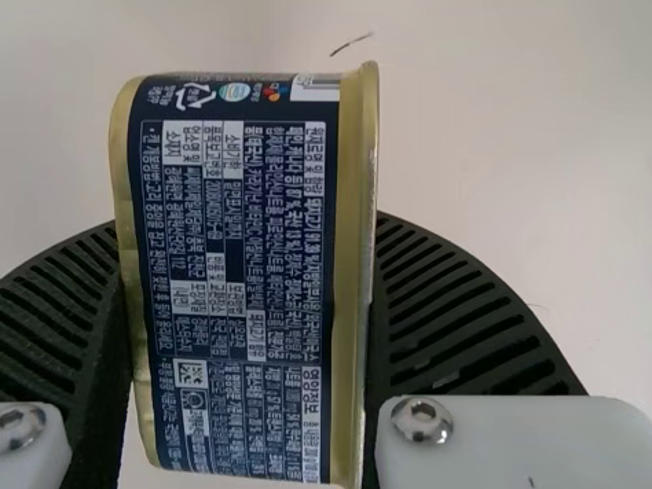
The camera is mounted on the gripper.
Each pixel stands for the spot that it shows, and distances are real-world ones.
pixel (251, 460) → pixel (472, 54) length = 21.8 cm
measured depth of pixel (306, 379) = 10.6 cm
shallower of pixel (251, 460) and pixel (25, 73) = pixel (251, 460)
pixel (472, 54) rearward offset from pixel (168, 399) = 14.9 cm
pixel (306, 379) / pixel (25, 73) distance = 20.9 cm
sensor-to-pixel (63, 21) distance = 22.7 cm
range to pixel (278, 25) = 24.0 cm
pixel (168, 399) ↔ pixel (63, 21) distance = 19.6 cm
